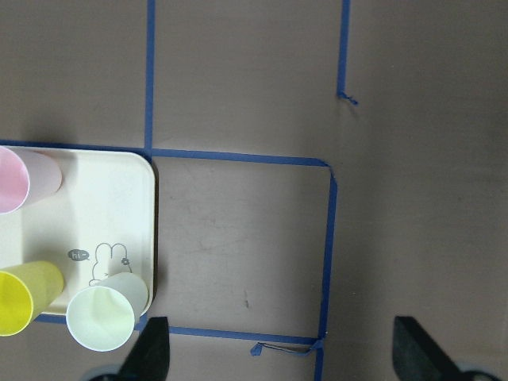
In standard image coordinates, is the x value of the cup less than half the image width?

Yes

To centre the line-drawn bunny in the frame, would a left or right pan of the camera help?

Left

Using clock directions with 12 straight ahead, is the line-drawn bunny nearer 9 o'clock or 3 o'clock for someone behind the camera facing the same way?

9 o'clock

